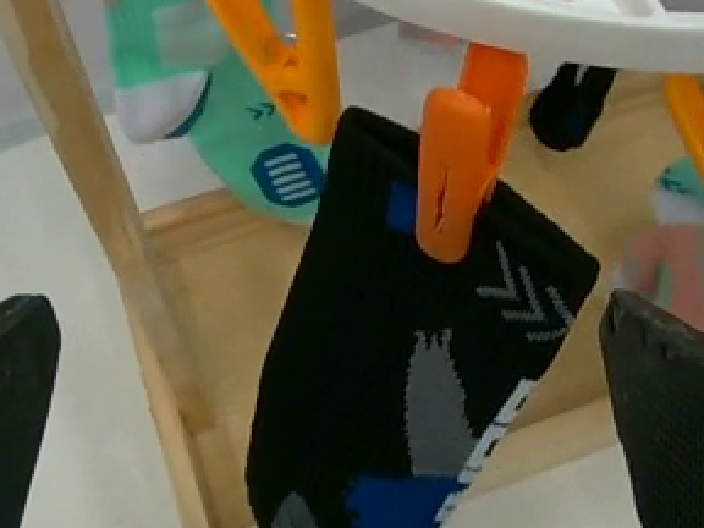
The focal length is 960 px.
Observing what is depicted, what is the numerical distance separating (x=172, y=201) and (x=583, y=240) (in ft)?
0.970

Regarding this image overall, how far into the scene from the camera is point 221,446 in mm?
607

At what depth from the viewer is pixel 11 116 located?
0.738 metres

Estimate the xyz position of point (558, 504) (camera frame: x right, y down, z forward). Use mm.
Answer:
(124, 144, 591)

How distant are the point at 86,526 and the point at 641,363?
52.0 centimetres

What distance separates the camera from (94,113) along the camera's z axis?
0.328m

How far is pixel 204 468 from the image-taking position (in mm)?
595

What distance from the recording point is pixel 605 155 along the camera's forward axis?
705 millimetres

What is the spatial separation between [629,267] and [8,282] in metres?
0.419

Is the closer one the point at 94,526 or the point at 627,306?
the point at 627,306

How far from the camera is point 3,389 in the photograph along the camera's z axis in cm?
12.7

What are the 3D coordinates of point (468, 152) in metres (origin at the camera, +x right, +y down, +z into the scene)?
(0.025, -0.025, 0.211)

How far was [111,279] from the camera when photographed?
66.9 cm

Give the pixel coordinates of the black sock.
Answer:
(411,414)

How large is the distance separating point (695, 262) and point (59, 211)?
441 mm

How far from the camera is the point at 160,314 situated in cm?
46.3
